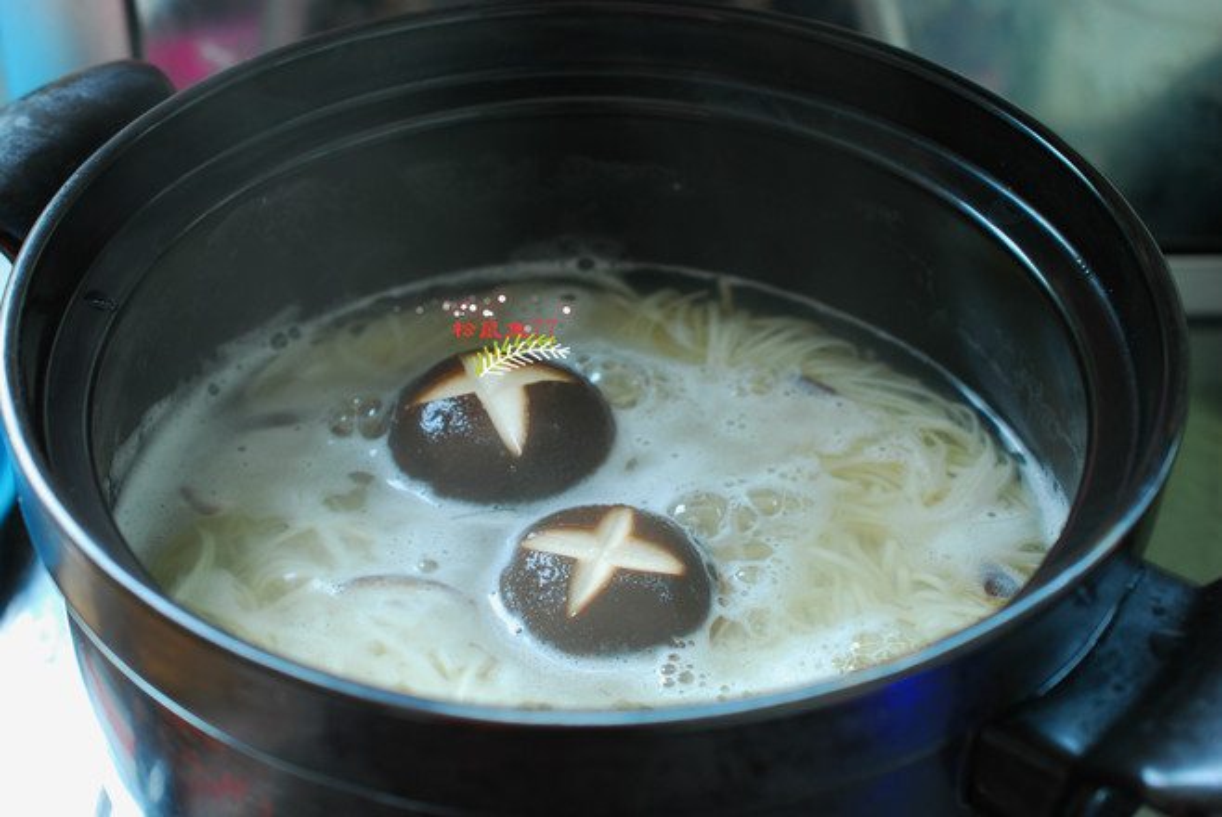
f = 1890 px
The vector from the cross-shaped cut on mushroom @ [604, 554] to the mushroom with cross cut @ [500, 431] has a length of 42 mm.
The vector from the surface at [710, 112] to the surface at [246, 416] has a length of 128 mm.
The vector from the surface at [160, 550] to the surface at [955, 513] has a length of 172 mm.
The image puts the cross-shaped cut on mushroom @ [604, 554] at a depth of 368 mm.
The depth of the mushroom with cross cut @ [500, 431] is 395 mm.
